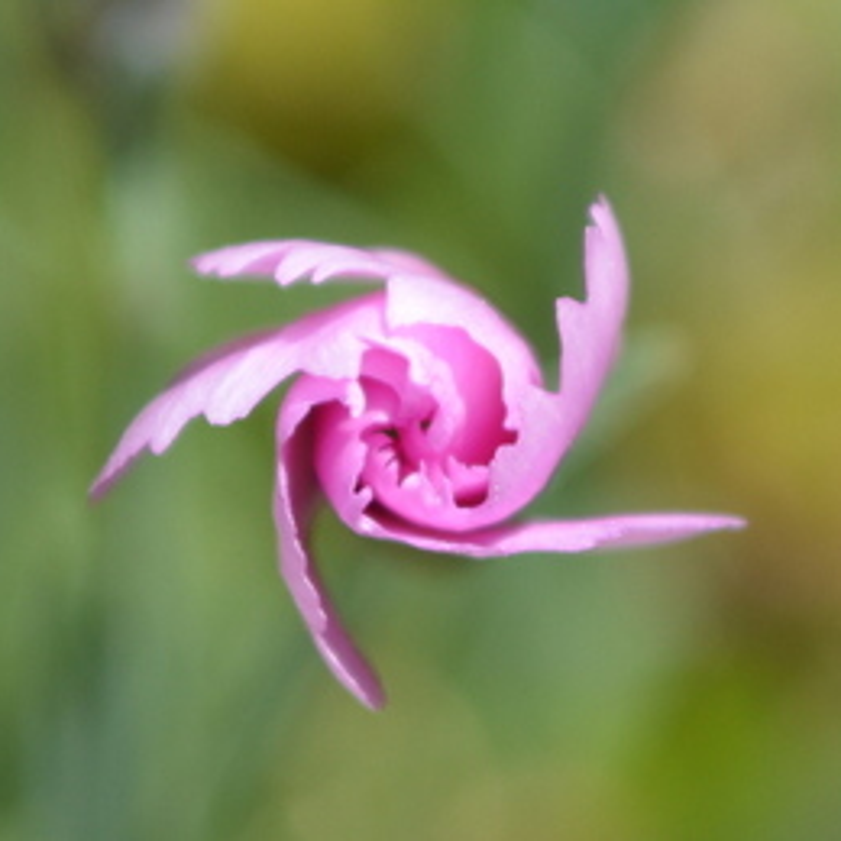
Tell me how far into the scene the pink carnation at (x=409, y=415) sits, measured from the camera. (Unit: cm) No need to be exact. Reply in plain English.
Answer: Estimated at 13 cm.
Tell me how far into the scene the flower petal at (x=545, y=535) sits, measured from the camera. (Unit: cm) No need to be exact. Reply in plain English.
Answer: Estimated at 12 cm.
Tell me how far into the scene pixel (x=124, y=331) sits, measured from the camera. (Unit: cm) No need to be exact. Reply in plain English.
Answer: Estimated at 16 cm.
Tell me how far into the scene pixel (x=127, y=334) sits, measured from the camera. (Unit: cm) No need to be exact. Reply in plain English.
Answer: Estimated at 16 cm.
